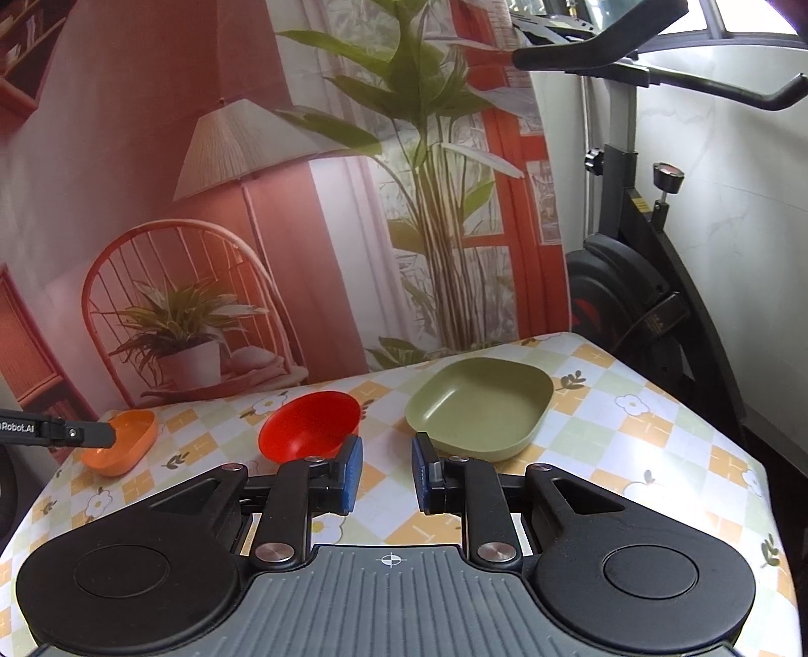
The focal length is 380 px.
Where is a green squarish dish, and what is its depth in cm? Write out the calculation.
Pixel: (480, 407)
Edges: (410, 398), (544, 417)
Span in pixels = sqrt((544 - 410)^2 + (417 - 398)^2) = 135 px
Actual span ≈ 14.9 cm
Distance = focal length * actual span / span in pixels = 380 * 14.9 / 135 = 41.9 cm
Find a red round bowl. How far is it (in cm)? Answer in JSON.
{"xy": [311, 425], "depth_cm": 43.7}
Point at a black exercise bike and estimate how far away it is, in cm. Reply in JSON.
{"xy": [632, 283], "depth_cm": 55.7}
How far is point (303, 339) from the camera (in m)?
0.67
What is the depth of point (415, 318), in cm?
66.1
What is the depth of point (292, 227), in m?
0.57
